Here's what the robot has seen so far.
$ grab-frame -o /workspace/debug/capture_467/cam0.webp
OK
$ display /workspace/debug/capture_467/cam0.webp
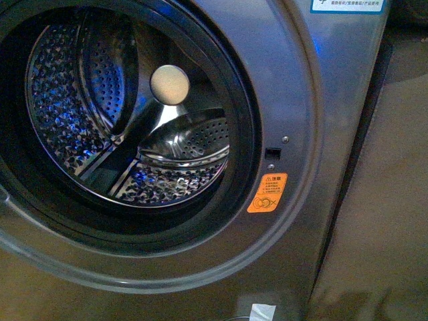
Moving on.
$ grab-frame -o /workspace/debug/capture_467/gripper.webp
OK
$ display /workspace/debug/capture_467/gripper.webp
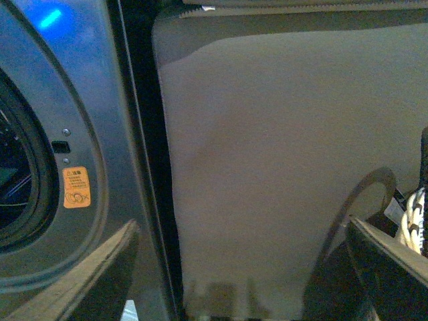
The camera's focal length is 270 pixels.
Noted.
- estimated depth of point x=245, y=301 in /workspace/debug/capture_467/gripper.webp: 43.5 cm.
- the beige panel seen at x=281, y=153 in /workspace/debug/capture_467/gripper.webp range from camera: 29.9 cm.
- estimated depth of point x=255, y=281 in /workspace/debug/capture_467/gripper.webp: 40.8 cm.
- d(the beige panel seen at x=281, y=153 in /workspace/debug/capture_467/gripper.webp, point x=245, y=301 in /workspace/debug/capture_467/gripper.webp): 27.6 cm.
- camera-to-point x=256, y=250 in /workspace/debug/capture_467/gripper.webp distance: 37.7 cm.
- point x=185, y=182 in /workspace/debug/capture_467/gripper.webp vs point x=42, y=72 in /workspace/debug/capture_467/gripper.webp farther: Point x=185, y=182 in /workspace/debug/capture_467/gripper.webp.
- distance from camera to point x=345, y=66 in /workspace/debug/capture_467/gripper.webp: 24.9 cm.
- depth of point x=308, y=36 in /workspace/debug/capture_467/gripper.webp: 23.9 cm.
